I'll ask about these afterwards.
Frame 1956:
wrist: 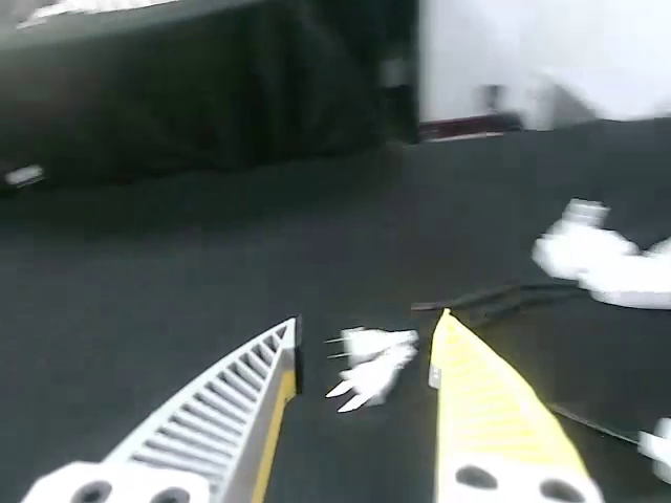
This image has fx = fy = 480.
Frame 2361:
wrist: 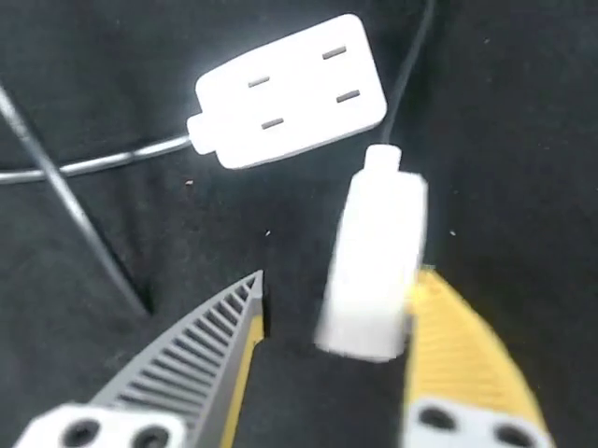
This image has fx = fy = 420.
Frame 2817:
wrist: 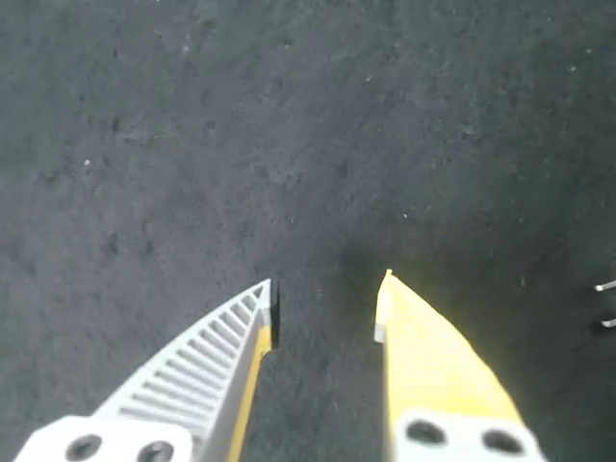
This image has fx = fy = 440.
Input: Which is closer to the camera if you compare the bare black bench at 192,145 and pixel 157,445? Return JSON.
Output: {"value": "pixel 157,445"}
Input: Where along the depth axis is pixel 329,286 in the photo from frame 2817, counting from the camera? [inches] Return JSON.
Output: {"value_in": 6.1}
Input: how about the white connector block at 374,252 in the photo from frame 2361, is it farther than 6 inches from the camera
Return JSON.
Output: {"value": false}
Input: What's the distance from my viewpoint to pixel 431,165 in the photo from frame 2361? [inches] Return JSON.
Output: {"value_in": 5.4}
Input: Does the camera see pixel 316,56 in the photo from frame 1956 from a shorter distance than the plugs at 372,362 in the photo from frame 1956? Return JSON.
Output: {"value": false}
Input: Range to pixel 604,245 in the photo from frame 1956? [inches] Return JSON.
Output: {"value_in": 13.4}
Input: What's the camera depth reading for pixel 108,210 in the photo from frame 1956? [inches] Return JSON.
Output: {"value_in": 17.7}
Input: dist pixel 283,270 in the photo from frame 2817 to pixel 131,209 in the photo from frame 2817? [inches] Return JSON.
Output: {"value_in": 2.3}
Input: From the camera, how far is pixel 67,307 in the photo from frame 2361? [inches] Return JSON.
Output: {"value_in": 5.8}
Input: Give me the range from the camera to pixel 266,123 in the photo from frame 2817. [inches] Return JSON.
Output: {"value_in": 6.0}
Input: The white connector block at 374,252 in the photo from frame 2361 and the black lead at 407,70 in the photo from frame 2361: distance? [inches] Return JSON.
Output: {"value_in": 2.4}
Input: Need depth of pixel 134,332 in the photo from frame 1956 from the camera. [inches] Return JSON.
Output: {"value_in": 13.4}
